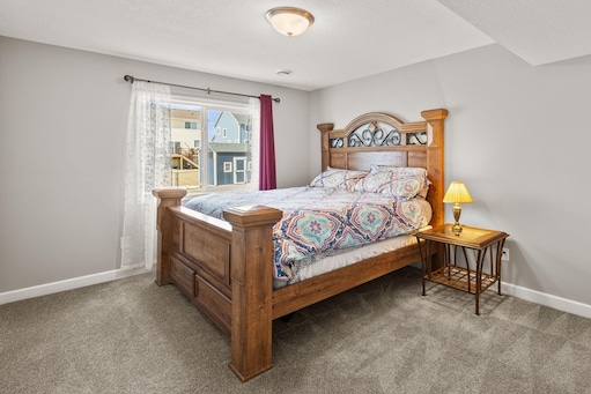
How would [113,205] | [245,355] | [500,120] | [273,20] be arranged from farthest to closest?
[113,205]
[500,120]
[273,20]
[245,355]

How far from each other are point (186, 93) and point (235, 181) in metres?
1.24

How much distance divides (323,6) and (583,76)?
2.06 metres

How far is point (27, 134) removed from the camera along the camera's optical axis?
3016 millimetres

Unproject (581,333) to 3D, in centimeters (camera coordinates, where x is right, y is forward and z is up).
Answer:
(201, 225, -96)

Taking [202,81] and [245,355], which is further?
[202,81]

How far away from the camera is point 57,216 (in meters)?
3.22

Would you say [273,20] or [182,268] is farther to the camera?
[182,268]

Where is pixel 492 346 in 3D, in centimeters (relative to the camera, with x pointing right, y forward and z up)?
(129, 213, -97)

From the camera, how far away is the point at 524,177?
9.00ft

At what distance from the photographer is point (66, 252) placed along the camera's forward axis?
129 inches

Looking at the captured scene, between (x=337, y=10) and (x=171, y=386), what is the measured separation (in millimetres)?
2532

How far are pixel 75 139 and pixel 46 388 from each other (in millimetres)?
2189

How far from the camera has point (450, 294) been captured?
2923mm

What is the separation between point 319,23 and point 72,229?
2.94 meters

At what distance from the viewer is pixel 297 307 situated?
2.18 metres

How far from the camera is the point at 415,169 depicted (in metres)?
3.42

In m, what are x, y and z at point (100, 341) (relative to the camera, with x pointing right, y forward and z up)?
(-1.31, 2.36, -0.97)

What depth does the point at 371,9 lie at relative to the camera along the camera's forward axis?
2198 mm

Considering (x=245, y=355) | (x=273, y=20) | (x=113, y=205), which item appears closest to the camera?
(x=245, y=355)

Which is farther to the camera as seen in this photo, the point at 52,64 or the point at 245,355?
the point at 52,64

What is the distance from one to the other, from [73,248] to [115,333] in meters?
1.29

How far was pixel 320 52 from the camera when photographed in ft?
10.2
